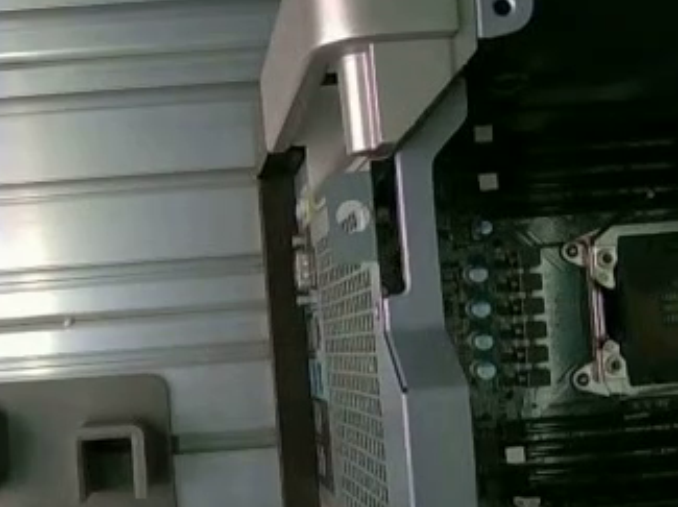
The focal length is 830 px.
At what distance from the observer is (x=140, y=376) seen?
0.355 m

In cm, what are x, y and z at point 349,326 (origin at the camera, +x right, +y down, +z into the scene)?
(0.3, 2.4, 27.2)

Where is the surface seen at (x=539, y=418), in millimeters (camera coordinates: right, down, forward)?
(85, 72, 368)

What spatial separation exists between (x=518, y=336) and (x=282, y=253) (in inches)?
4.25

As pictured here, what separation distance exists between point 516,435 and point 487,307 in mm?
56

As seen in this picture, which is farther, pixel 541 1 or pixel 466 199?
pixel 466 199

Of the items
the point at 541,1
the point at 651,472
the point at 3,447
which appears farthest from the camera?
the point at 651,472

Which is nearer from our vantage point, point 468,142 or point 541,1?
point 541,1

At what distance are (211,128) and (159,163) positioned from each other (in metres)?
0.029

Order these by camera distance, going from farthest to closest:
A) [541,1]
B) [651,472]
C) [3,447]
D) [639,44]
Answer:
[651,472] → [3,447] → [639,44] → [541,1]

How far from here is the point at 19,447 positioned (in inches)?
13.47

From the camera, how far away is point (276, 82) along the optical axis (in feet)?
0.946

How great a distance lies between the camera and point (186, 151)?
375 millimetres

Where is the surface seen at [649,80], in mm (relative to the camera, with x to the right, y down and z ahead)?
(125, -69, 371)

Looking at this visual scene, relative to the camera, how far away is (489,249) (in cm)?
37.4

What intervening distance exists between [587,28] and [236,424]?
207 millimetres

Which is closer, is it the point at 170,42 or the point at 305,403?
the point at 305,403

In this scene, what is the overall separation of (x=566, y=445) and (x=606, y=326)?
0.054 meters

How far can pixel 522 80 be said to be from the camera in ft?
1.148

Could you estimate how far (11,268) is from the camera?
1.166ft

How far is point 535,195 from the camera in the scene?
38.0 cm

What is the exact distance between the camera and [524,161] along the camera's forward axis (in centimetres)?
38.0
